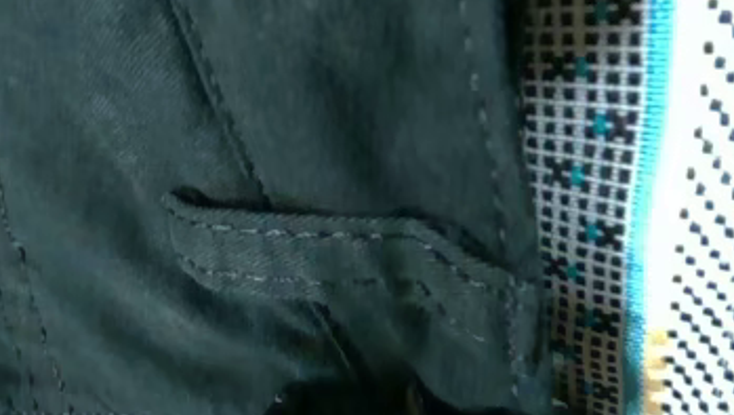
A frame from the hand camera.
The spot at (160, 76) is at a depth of 10.0 cm.
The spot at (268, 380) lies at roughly 11.3 cm from the camera.
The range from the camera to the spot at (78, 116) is 11.2 cm.
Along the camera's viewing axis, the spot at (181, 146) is 10.3 cm out.
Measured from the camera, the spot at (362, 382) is 10.3 cm away.
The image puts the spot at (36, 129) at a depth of 11.9 cm.
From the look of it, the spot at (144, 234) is 11.5 cm from the camera.
